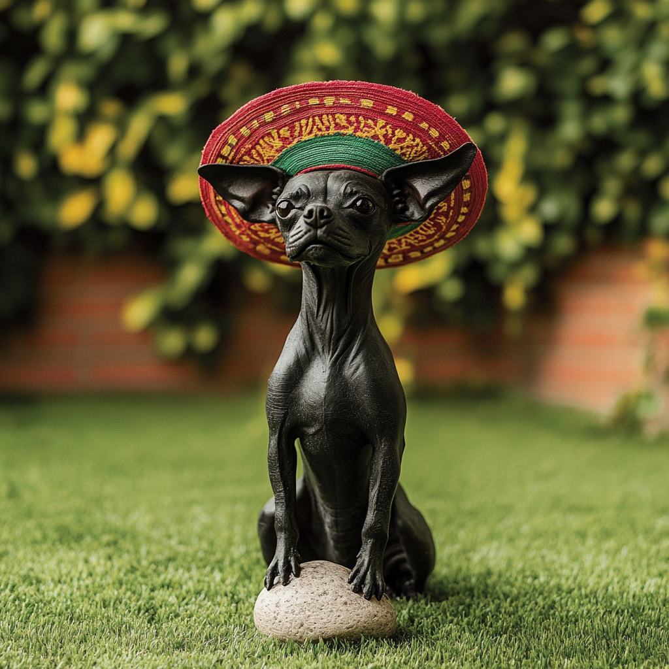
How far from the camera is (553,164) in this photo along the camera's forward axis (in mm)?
3910

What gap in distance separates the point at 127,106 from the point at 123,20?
2.12 ft

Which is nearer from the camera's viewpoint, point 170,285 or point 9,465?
point 9,465

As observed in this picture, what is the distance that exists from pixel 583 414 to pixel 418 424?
3.07 ft

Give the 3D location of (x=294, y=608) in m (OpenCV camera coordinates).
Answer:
(-0.08, 0.57, 1.51)

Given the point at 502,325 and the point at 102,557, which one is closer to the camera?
the point at 102,557

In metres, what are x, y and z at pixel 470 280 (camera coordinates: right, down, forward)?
(0.84, -0.33, 4.47)

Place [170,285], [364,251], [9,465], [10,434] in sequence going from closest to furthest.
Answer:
[364,251] < [9,465] < [10,434] < [170,285]

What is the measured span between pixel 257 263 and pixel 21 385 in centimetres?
183

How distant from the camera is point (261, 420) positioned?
3799mm

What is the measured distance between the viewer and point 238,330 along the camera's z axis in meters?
4.78

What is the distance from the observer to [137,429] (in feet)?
12.4

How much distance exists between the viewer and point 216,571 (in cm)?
196

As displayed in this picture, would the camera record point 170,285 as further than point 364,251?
Yes

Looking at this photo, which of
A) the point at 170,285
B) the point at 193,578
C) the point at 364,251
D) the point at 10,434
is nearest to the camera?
the point at 364,251

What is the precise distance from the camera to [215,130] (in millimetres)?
1683

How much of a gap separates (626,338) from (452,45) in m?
1.86

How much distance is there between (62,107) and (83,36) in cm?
40

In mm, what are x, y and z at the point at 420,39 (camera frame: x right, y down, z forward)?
(458, -1572, 3838)

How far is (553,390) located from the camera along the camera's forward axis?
4434 millimetres

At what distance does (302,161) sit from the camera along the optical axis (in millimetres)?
1621

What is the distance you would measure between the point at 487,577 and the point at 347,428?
71cm

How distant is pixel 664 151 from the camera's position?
3689 millimetres
